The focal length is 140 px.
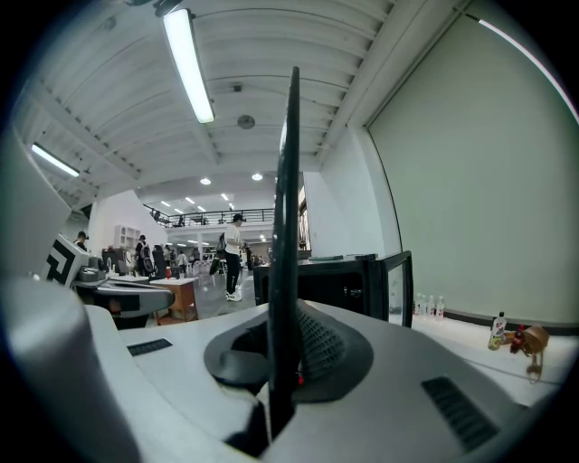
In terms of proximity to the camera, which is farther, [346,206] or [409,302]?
[346,206]

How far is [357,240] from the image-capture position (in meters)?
1.768

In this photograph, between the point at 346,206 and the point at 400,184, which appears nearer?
the point at 400,184

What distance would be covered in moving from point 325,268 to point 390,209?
1.435m

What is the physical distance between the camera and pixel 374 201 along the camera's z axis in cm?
140.9

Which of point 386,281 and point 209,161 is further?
point 209,161

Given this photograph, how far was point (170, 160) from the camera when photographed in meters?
2.117

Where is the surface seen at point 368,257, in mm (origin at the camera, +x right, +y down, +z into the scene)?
(219, 69, 354)

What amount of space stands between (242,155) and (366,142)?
2.276 metres

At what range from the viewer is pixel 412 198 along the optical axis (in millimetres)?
1099

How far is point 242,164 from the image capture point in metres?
2.552

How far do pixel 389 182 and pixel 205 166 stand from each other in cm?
319.6

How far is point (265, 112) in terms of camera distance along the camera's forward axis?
5.458ft

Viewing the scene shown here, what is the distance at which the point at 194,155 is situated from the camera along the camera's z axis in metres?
2.218

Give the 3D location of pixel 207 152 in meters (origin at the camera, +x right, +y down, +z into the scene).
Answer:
(-1.518, -1.467, 2.067)

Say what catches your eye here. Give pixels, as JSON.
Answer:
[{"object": "shelf", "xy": [127, 237]}]

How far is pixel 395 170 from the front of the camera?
125.6 centimetres

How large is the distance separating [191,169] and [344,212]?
122.27 inches
